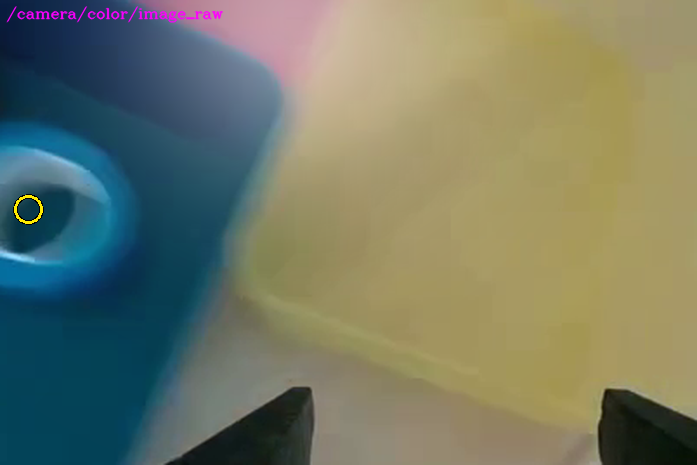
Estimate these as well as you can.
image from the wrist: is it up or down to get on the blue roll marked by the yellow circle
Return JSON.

{"result": "up"}

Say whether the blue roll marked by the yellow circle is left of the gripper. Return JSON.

{"result": true}

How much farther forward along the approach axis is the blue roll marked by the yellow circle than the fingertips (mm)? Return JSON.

{"result_mm": 124}

